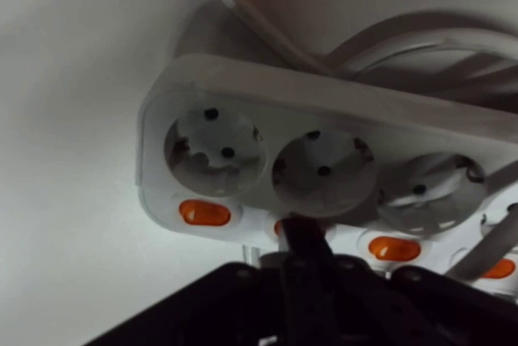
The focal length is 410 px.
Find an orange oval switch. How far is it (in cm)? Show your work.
Pixel: (202, 213)
Opposite edges: (179, 211), (230, 215)
Apparent span = √((230 − 179)² + (215 − 211)²) = 51 px
Physical span ≈ 2.1 cm
Distance from the camera = focal length × physical span / apparent span = 410 × 2.1 / 51 = 16.9 cm
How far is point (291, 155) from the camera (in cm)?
16.0
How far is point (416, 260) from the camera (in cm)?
17.2
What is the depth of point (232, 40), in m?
0.19
